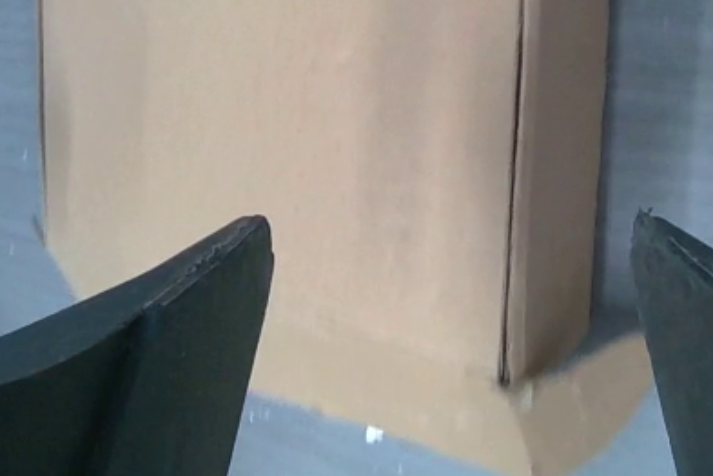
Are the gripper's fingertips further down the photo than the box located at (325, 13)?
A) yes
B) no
A
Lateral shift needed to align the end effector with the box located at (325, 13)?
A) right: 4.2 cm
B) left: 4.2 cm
B
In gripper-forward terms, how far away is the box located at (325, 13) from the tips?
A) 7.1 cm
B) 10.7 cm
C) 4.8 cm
B
